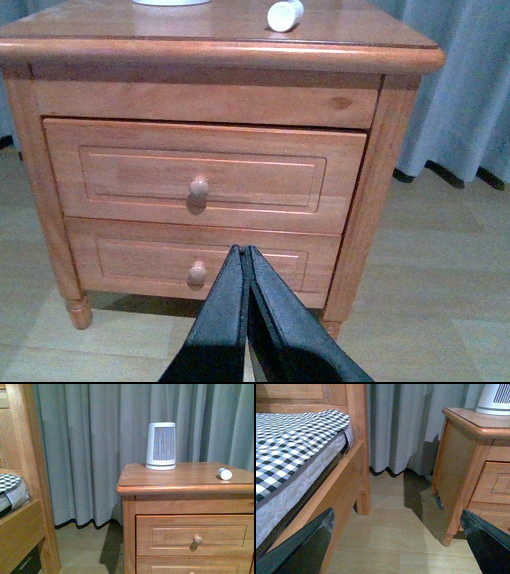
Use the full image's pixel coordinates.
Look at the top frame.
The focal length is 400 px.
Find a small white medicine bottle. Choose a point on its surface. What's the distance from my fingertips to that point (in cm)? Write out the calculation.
Where the fingertips would meet: at (239, 260), depth ≈ 10.0 cm
Small white medicine bottle: at (283, 13), depth ≈ 42.6 cm
Ahead = object depth - fingertip depth = 42.6 - 10.0 = 32.6 cm
Right of the fingertips ≈ 7.4 cm
Down from the fingertips ≈ -19.1 cm
Distance = √(ahead² + right² + down²) = √(32.6² + 7.4² + (-19.1)²) = 38.5 cm
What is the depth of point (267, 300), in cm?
7.7
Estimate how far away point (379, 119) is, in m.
0.440
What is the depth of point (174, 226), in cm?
54.3
